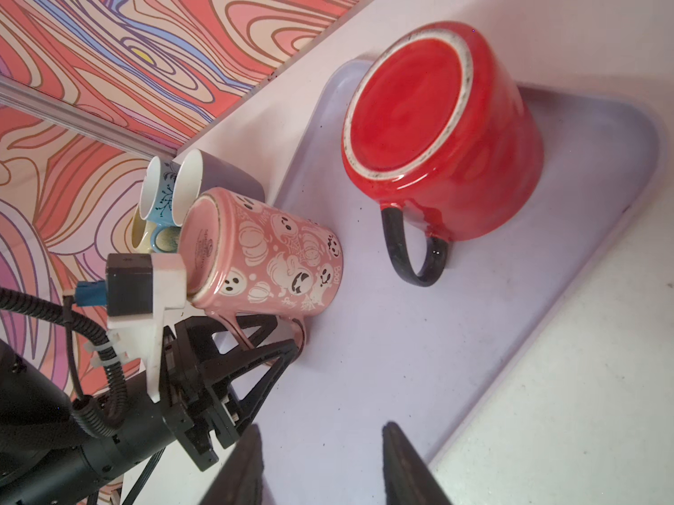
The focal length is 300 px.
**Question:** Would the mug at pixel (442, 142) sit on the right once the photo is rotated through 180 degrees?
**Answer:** No

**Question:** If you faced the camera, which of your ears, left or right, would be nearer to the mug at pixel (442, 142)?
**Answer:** Left

